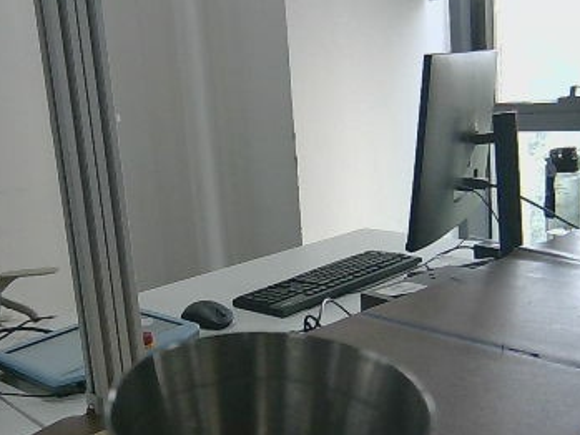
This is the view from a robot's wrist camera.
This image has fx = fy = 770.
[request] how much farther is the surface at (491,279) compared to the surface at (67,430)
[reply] ~0.45 metres.
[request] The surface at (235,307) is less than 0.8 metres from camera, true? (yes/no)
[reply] No.
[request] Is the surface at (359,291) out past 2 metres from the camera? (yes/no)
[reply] No.
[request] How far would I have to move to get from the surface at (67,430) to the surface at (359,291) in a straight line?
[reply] ~0.88 metres.
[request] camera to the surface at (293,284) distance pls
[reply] ~1.58 metres.
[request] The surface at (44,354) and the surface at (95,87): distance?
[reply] ~0.62 metres.
